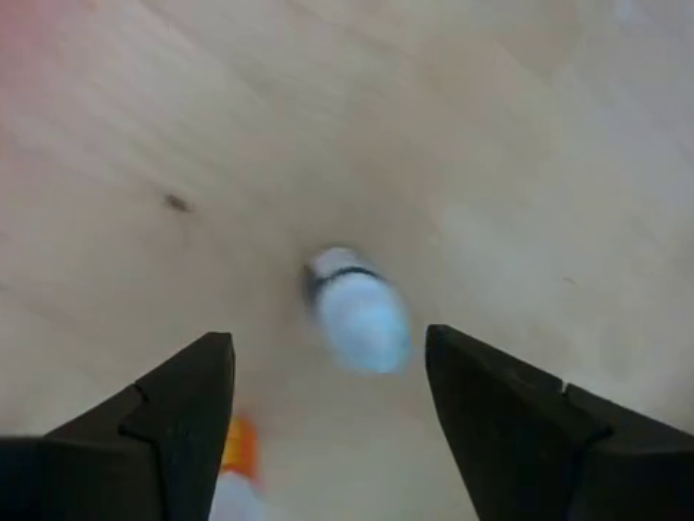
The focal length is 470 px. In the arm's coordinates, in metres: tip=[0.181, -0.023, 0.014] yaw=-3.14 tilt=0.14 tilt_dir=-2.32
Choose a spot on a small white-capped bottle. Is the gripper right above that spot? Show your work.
Small white-capped bottle: at (356, 307)
Where the gripper would land: (321, 317)
Gap right in the picture ≈ 0.008 m
Gap up in the picture ≈ 0.005 m
Picture right, in the arm's axes = (cos(yaw), sin(yaw)) = (cos(-3.14), sin(-3.14)) = (-1.000, -0.002)
Picture up, in the arm's axes = (-sin(yaw), cos(yaw)) = (0.002, -1.000)
Move = gap right * picture right + gap up * picture up = 0.008 * (-1.000, -0.002) + 0.005 * (0.002, -1.000) = (-0.008, -0.005) m
Target = tip + move = (0.181, -0.023) + (-0.008, -0.005) = (0.173, -0.028) m
Distance to move = sqrt((-0.008)^2 + (-0.005)^2) = 0.009 m
Lined up (within 0.02 m)? 0.009 < 0.02, so yes
